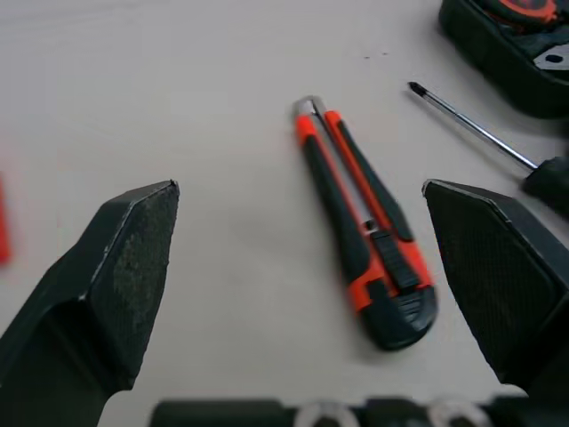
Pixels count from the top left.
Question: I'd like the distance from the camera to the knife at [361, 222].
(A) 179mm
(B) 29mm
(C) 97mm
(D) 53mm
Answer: A

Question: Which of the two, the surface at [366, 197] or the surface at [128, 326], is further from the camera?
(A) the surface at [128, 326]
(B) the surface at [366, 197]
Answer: B

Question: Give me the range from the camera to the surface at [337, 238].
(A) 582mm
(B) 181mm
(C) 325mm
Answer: B

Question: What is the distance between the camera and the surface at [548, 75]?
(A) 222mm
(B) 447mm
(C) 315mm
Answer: A

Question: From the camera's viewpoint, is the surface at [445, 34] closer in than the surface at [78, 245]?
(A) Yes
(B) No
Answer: B

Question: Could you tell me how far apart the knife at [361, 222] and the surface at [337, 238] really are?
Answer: 15mm.

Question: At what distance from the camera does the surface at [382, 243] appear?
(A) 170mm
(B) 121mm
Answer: A

